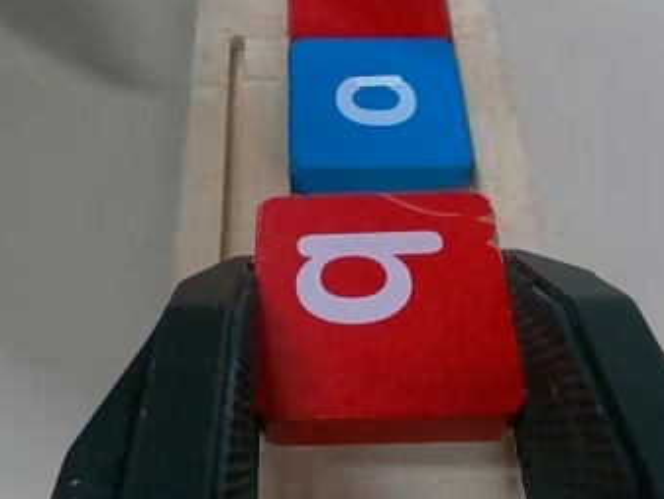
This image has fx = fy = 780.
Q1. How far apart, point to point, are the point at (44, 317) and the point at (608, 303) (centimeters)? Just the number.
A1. 8.7

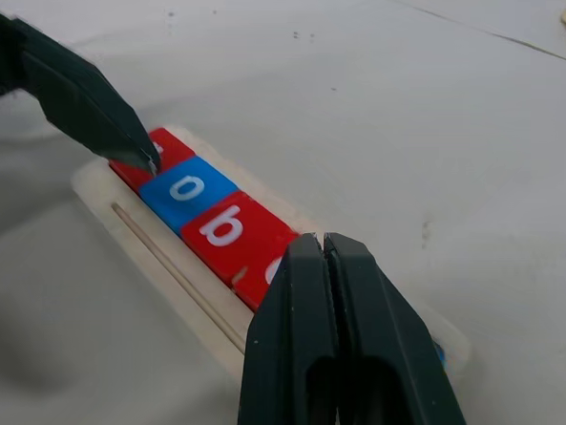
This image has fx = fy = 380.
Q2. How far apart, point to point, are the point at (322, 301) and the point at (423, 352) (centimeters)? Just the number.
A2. 1.8

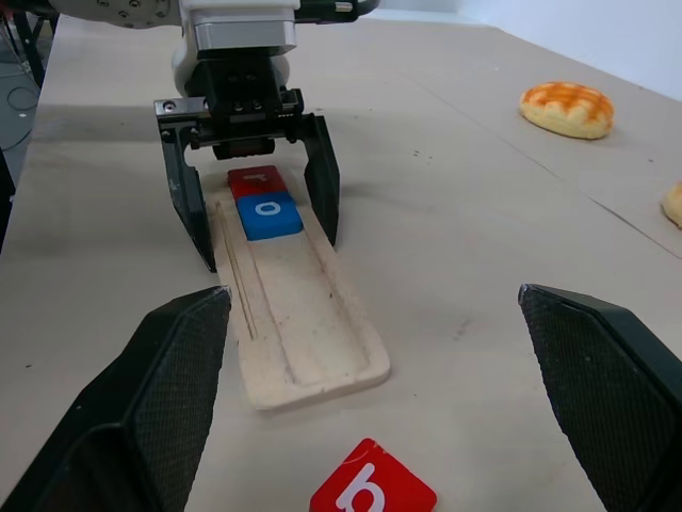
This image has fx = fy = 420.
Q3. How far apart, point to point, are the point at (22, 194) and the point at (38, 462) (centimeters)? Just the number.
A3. 26.1

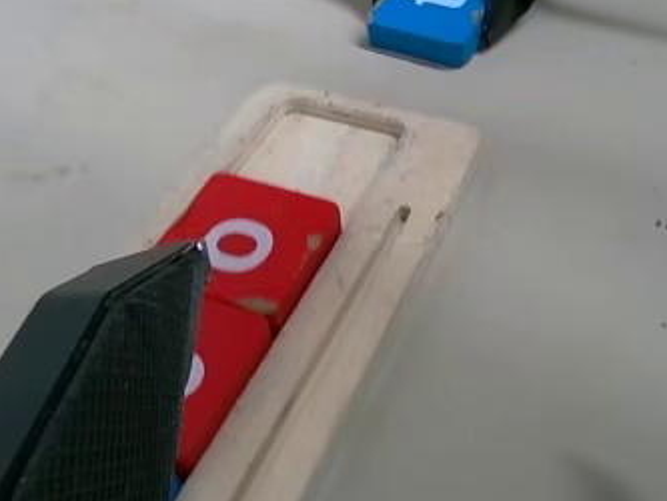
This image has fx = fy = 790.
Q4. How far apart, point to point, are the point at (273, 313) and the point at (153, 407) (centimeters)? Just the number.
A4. 6.9

